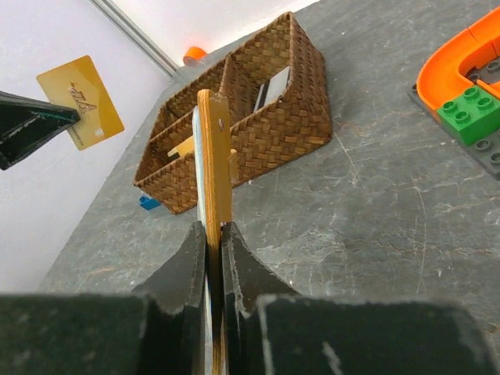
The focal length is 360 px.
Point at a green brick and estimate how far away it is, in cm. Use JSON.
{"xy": [473, 116], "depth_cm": 25.1}
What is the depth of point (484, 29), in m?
0.291
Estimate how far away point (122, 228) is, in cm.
62.7
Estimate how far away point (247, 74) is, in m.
0.539
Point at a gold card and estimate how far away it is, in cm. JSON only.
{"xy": [70, 84], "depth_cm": 34.5}
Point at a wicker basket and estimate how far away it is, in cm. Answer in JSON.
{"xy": [281, 132], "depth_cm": 37.9}
